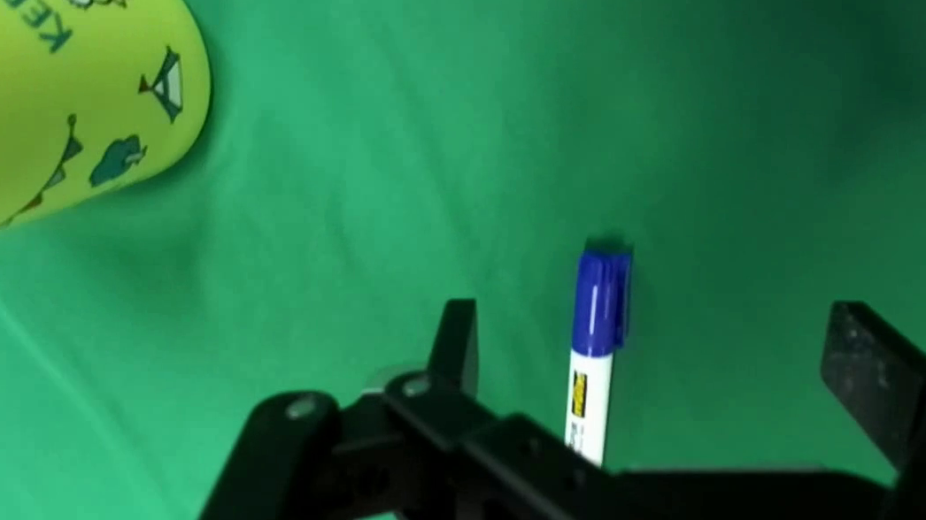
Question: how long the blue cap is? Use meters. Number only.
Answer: 0.038

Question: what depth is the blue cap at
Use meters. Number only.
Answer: 0.229

